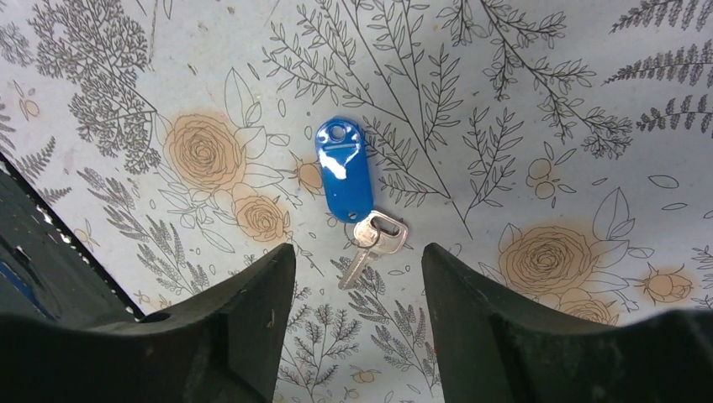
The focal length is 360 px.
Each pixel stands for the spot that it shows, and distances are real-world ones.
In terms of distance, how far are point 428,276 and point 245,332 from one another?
0.076m

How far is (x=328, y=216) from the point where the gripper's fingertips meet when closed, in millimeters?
36

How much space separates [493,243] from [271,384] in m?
0.115

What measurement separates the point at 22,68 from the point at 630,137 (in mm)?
271

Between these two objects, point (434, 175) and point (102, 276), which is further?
point (102, 276)

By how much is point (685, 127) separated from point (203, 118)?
20.0 cm

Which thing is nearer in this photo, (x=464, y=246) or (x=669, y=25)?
(x=669, y=25)

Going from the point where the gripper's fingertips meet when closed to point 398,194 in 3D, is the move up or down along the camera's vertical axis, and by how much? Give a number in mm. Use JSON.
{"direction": "up", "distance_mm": 24}

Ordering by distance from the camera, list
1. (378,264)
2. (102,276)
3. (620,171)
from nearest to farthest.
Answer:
1. (620,171)
2. (378,264)
3. (102,276)

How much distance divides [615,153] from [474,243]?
69 mm

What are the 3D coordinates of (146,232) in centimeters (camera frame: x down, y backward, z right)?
(1.5, -20.2, -11.9)

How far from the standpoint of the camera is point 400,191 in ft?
0.553

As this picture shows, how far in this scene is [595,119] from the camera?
14.2 centimetres

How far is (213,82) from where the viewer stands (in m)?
0.159

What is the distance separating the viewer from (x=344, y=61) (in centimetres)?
14.7

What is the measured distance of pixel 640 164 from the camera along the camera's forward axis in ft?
0.484

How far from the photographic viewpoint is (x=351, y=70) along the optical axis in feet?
0.487

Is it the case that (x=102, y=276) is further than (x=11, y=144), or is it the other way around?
(x=102, y=276)

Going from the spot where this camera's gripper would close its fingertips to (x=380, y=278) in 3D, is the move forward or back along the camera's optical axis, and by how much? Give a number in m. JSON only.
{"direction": "forward", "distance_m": 0.042}

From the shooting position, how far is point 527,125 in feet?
0.484

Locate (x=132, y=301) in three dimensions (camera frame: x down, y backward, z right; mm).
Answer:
(61, -229, -145)

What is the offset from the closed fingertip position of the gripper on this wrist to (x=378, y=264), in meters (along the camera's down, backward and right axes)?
(0.012, -0.039, 0.011)

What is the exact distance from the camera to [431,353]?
0.209 metres

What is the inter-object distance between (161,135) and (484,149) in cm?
15.1

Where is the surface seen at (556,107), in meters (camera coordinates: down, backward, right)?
(-0.039, -0.143, 0.078)

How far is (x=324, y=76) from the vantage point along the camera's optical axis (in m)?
0.151

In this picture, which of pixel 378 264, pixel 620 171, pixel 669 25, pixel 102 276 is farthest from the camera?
pixel 102 276
